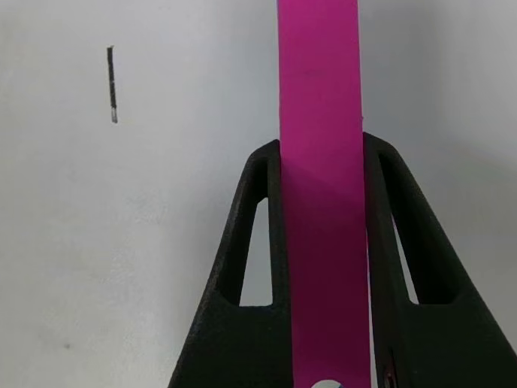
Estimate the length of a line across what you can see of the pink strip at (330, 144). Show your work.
Actual span ≈ 2.1 cm
Edge pixels: (279, 147), (363, 143)
Span in the image = √((363 − 279)² + (147 − 143)²) = 84 px
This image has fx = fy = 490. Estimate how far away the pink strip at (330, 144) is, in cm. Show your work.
Depth = focal length × actual span / span in the image = 490 × 2.1 / 84 = 12.2 cm
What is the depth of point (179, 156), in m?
0.15
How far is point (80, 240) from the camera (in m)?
0.15
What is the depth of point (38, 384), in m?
0.14
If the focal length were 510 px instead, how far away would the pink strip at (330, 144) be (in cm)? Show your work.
Depth = focal length × actual span / span in the image = 510 × 2.1 / 84 = 12.8 cm
